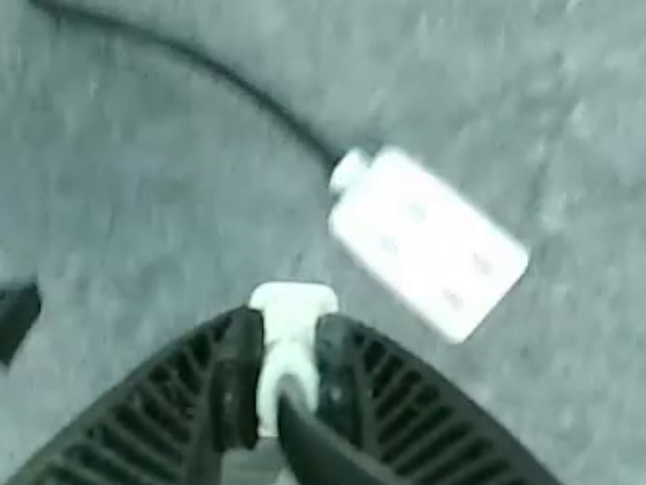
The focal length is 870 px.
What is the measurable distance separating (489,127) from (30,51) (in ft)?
0.495

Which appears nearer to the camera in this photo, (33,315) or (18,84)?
(33,315)

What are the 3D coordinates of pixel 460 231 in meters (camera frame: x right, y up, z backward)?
(0.035, 0.003, -0.224)

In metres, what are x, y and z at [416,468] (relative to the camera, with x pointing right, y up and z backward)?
(0.010, -0.024, -0.097)

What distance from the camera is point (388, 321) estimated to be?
0.253 meters

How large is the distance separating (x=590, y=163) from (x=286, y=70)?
0.091 m

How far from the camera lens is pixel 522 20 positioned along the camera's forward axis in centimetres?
23.3

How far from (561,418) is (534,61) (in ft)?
0.319

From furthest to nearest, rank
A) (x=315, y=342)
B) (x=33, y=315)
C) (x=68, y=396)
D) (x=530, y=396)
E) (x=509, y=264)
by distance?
1. (x=68, y=396)
2. (x=530, y=396)
3. (x=509, y=264)
4. (x=33, y=315)
5. (x=315, y=342)

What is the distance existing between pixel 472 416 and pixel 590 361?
14.4cm

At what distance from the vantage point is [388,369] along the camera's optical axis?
0.116 meters

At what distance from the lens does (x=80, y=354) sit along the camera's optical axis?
0.935 ft

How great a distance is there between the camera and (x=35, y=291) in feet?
0.609

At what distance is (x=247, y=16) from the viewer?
0.848 ft

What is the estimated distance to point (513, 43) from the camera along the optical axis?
0.234 m

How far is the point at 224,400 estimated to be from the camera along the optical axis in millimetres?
114

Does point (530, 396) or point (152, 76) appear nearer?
point (530, 396)

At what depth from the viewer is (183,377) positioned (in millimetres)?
115

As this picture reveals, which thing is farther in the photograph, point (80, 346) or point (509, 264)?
point (80, 346)

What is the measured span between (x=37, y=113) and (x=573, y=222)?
171mm

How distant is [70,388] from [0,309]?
11.6 centimetres

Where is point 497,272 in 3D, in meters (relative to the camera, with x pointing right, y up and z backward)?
(0.044, -0.008, -0.222)

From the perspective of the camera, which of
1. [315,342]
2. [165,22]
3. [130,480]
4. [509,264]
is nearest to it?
[130,480]
